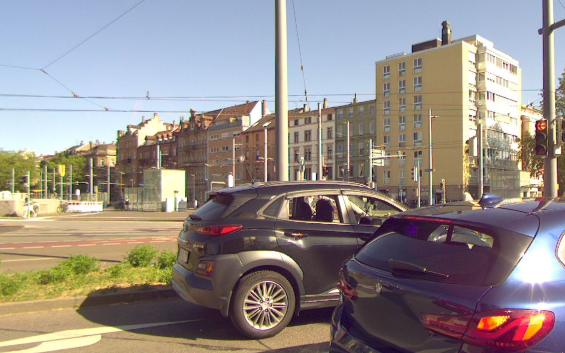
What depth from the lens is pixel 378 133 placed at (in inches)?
3053

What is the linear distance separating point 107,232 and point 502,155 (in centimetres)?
6712

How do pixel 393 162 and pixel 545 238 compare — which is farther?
pixel 393 162

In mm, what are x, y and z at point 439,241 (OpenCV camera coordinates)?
(1100, 436, 3299)

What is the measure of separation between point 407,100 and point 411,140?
20.0 feet

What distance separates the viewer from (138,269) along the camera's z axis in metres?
8.62

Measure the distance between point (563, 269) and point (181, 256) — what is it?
3731 mm

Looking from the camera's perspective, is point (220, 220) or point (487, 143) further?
point (487, 143)

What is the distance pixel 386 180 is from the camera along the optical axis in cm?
7614

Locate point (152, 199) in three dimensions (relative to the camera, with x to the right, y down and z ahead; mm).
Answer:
(-15133, 2664, 59746)

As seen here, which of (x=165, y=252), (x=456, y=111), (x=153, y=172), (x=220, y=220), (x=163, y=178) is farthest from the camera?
(x=456, y=111)

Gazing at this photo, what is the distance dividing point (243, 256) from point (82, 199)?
176 ft

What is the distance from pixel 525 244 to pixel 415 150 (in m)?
72.5

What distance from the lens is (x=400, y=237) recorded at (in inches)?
120

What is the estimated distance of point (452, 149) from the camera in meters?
67.4

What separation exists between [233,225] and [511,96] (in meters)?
80.2

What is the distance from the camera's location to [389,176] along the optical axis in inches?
2975

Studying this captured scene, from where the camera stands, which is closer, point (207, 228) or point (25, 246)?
point (207, 228)

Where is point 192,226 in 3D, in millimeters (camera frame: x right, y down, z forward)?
(-924, 499, 5245)

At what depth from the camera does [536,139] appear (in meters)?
10.8

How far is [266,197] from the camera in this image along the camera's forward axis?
204 inches

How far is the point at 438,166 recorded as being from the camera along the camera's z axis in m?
69.0

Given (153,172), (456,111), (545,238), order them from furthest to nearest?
(456,111), (153,172), (545,238)
